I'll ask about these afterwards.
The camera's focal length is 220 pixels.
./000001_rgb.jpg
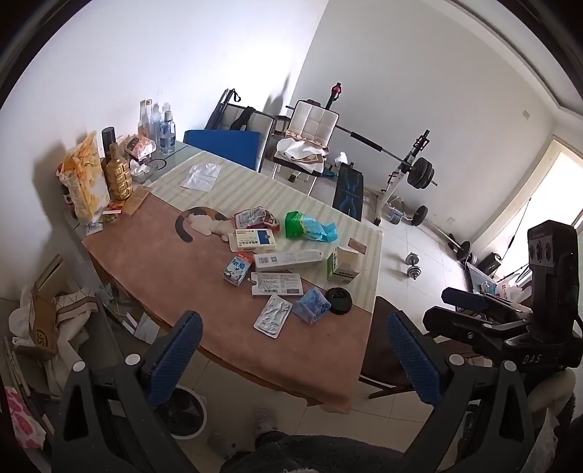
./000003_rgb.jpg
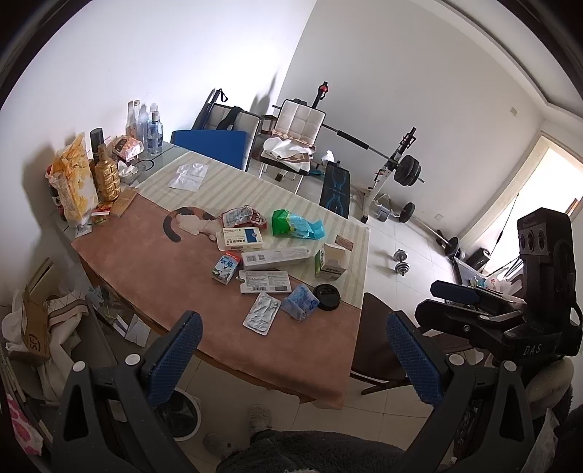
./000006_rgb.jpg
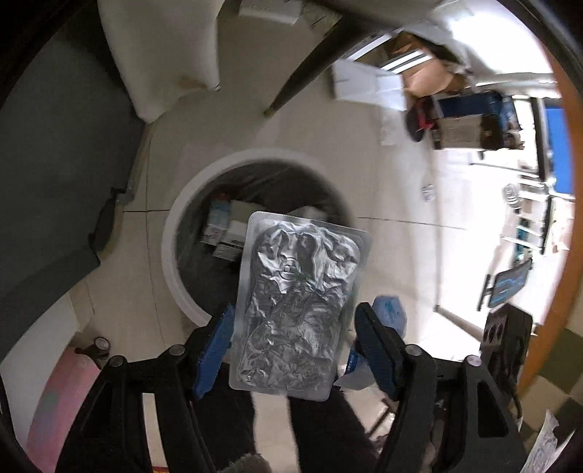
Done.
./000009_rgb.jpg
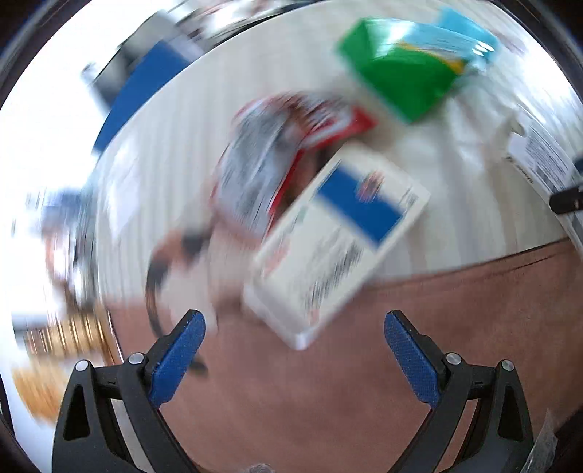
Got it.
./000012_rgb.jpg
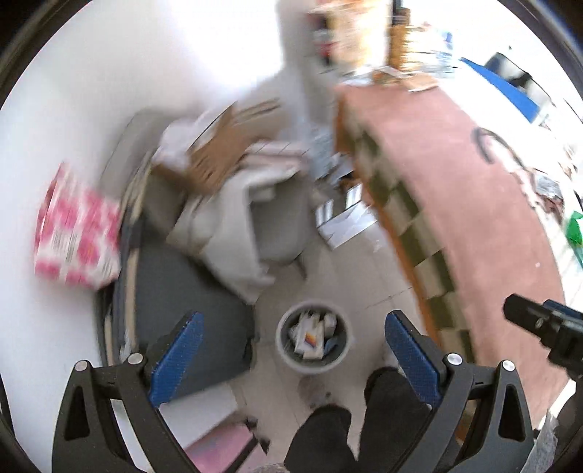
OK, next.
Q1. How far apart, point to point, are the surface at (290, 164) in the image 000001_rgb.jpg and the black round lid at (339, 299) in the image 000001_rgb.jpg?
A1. 133.1 cm

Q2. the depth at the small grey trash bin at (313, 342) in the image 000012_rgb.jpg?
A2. 72.8 cm

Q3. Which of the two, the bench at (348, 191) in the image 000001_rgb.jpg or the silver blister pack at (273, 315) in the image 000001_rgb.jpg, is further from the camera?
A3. The bench

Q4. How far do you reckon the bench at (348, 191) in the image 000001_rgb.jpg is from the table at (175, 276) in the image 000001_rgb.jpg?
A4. 182.2 cm

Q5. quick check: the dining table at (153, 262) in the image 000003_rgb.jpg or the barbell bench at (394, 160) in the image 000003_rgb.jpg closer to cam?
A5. The dining table

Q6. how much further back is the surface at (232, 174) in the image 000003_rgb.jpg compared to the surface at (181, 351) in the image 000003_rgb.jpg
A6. 80.0 cm

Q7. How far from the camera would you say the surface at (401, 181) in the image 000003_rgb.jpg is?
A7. 192.8 cm

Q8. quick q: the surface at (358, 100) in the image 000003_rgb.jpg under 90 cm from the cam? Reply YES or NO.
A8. NO

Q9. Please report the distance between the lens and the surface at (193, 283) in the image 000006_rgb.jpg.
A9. 27.0 cm

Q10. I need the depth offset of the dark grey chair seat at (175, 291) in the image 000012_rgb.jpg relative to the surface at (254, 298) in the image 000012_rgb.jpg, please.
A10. -44.3 cm

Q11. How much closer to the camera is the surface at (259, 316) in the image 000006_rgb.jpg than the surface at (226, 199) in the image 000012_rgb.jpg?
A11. 39.9 cm

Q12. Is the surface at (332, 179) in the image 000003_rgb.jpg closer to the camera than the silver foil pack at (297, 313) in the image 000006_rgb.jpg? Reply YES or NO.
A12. NO

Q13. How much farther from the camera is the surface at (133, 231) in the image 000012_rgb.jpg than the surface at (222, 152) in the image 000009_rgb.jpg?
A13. 16.8 cm

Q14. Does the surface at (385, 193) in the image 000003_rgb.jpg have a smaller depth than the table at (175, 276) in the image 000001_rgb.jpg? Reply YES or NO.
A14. NO

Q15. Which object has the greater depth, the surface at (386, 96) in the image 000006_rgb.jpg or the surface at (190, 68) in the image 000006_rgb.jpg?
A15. The surface at (386, 96) in the image 000006_rgb.jpg

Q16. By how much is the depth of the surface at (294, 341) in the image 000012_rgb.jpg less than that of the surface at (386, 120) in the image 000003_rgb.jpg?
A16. 113.1 cm

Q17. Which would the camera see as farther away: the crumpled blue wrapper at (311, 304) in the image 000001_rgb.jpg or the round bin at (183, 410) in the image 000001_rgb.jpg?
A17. The round bin

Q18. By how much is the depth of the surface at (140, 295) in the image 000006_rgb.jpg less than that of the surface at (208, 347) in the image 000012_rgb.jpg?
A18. 14.7 cm

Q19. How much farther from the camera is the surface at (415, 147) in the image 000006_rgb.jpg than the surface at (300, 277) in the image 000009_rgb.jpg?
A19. 45.1 cm

